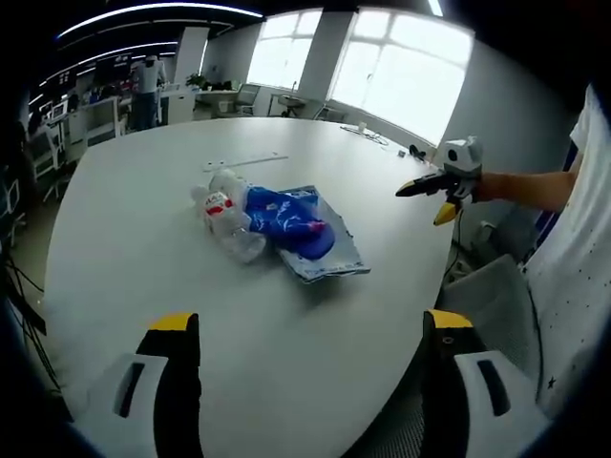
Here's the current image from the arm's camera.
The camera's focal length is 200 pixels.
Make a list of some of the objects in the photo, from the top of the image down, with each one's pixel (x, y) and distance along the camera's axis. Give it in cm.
green potted plant: [197, 80]; 229.6 cm
office chair: [246, 94]; 255.4 cm
office chair: [326, 113]; 222.6 cm
black cable: [377, 137]; 160.1 cm
clear plastic bottle: [225, 220]; 26.3 cm
blue plastic bag: [290, 222]; 28.2 cm

